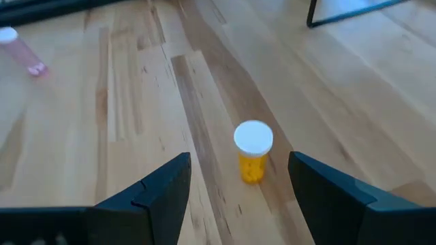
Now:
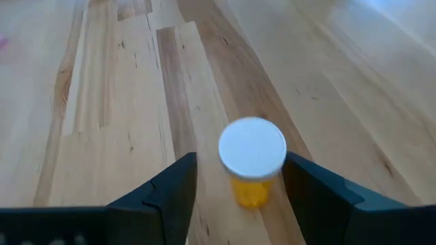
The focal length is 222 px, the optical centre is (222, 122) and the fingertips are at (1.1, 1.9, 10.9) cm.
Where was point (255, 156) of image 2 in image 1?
[256, 142]
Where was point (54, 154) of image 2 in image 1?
[104, 156]
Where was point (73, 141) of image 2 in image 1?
[117, 145]
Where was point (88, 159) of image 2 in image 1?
[132, 158]
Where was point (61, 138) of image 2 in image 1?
[108, 144]
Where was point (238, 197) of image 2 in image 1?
[243, 175]
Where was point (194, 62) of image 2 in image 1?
[203, 83]
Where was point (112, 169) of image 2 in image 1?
[150, 163]
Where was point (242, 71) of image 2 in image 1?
[240, 88]
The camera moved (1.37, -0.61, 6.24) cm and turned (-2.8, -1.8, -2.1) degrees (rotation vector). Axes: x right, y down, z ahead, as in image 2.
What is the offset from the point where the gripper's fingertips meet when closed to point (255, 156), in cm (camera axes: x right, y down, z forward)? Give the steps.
In image 1: (256, 142)
Lens distortion: small, but the parallax is too slight for a reliable depth
Depth by eye ≈ 8.2 cm
Right of the camera = (x − centre x) × depth / focal length = (255 − 222) × 8.2 / 222 = 1.2 cm
Down from the camera = (y − centre y) × depth / focal length = (156 − 122) × 8.2 / 222 = 1.3 cm
Offset = (right, down, depth) − fingertips = (1.2, 1.3, 8.2) − (1.1, 1.9, 10.9) = (0.1, -0.6, -2.7) cm
Would the fingertips close on that exact spot? maybe
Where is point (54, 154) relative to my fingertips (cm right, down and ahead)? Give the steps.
In image 1: (104, 156)
Lens distortion: small
With the camera's turn undone = (104, 156) rotated by (2.8, 1.8, 2.1) degrees = (113, 140)
Parallax in x = 113 − 54 = 59 px
Pixels from centre = 113 − 222 = -109 px
Depth = (focal length × move right − pixels from centre × move ahead) / parallax = (222 × 1.37 − (-109) × 6.24) / 59 = (304.14 − (-680.16)) / 59 = 984.3 / 59 = 16.7 cm
Right of the camera ≈ -12.9 cm
Down from the camera ≈ 2.5 cm
Offset = (right, down, depth) − fingertips = (-12.9, 2.5, 16.7) − (1.1, 1.9, 10.9) = (-14.0, 0.6, 5.8) cm
Would the fingertips close on that exact spot? no
